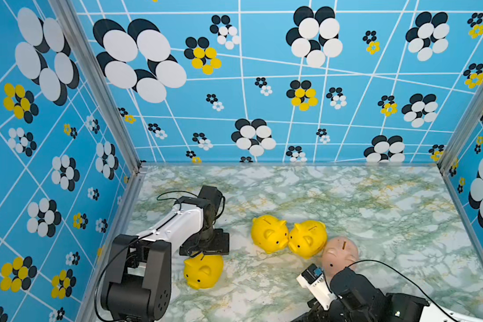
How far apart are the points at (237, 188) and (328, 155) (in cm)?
37.3
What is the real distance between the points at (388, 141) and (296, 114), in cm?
36.5
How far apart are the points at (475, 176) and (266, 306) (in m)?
0.816
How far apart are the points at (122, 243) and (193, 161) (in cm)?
76.8
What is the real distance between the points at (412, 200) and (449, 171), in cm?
24.7
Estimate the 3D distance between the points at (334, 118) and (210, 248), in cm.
61.3
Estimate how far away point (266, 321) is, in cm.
86.3
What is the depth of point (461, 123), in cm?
110.3
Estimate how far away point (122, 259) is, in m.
0.511
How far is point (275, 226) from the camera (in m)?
0.943
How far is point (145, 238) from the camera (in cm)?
53.2
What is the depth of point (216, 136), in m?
1.180
